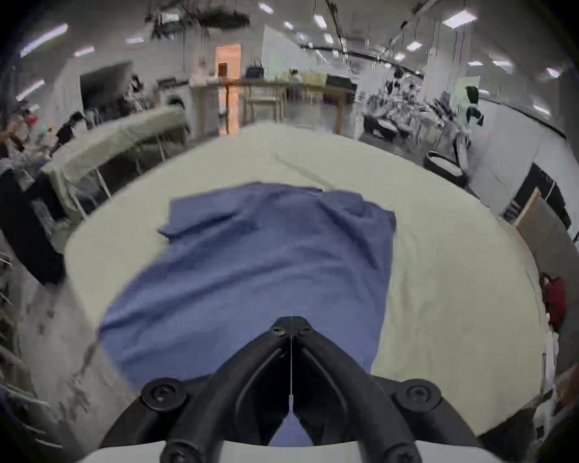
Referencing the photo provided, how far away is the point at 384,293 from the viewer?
234mm

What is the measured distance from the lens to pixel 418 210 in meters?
0.428

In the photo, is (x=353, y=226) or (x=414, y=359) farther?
(x=353, y=226)

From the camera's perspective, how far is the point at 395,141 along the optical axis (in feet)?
9.755

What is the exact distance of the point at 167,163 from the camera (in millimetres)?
444

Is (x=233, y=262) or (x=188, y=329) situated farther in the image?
(x=233, y=262)

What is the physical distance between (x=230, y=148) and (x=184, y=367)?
1.873 ft

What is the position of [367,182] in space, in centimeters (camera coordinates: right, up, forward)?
(22.2, 14.2, 48.1)

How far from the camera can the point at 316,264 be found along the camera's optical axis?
25.6cm

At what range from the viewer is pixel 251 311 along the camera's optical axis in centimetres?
20.6

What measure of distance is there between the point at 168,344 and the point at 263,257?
6.85 inches

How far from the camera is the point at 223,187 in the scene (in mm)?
370

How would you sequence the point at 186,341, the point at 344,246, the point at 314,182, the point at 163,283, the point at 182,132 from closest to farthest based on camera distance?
the point at 186,341, the point at 163,283, the point at 344,246, the point at 314,182, the point at 182,132

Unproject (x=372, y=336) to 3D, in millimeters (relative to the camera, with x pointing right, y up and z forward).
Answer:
(106, -133, 193)

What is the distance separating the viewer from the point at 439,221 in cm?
41.7

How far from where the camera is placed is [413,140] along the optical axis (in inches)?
131.50

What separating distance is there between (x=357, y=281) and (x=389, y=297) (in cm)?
6.1

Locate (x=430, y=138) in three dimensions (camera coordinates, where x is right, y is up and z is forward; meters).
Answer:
(3.569, 2.425, 3.383)

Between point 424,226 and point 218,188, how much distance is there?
0.496 metres

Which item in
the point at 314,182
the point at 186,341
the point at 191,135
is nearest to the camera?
the point at 186,341

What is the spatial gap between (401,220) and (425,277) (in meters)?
0.156

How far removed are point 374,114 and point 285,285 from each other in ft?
12.487

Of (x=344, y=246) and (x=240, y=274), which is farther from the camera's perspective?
(x=344, y=246)
